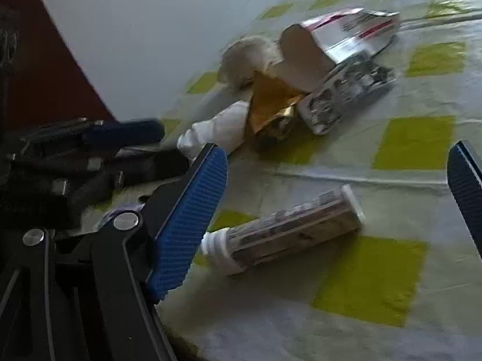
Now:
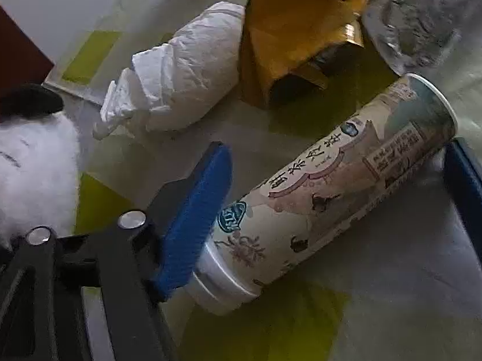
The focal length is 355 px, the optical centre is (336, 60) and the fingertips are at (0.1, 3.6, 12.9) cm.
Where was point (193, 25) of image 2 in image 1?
[224, 111]
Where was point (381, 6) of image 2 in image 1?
[308, 101]
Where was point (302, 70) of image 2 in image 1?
[269, 131]
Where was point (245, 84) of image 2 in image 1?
[247, 139]
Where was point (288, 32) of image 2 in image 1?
[266, 114]
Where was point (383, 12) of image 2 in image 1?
[310, 104]
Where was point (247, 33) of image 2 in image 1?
[249, 115]
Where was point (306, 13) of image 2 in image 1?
[274, 105]
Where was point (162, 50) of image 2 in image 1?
[208, 122]
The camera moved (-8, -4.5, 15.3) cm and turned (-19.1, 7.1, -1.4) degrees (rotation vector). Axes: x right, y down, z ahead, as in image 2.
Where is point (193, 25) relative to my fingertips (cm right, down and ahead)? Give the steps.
Match in image 1: (224, 111)
Lens distortion: too large to triangulate
Depth ~ 16.1 cm
Right of the camera ~ -6.9 cm
Down from the camera ~ -1.7 cm
Offset = (right, down, depth) - fingertips = (-6.9, -1.7, 16.1) - (0.1, 3.6, 12.9) = (-7.0, -5.3, 3.2) cm
Would closing now pinch that exact spot? no
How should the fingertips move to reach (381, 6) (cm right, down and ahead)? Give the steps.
Match in image 1: (308, 101)
Lens distortion: small
Corrected for the turn = (308, 101) rotated by (19.1, -7.1, 1.4) degrees = (262, -21)
Parallax in x = 262 - 381 = -119 px
Pixels from centre = 262 - 336 = -74 px
Depth = (focal length * move right - pixels from centre * move ahead) / parallax = (355 * (-8) - (-74) * 15.3) / (-119) = (-2840 - (-1132.2)) / (-119) = -1707.8 / (-119) = 14.4 cm
Right of the camera = (x - centre x) * depth / focal length = (381 - 336) * 14.4 / 355 = 1.8 cm
Down from the camera = (y - centre y) * depth / focal length = (6 - 60) * 14.4 / 355 = -2.2 cm
Offset = (right, down, depth) - fingertips = (1.8, -2.2, 14.4) - (0.1, 3.6, 12.9) = (1.7, -5.8, 1.5) cm
Would closing now pinch that exact spot? no
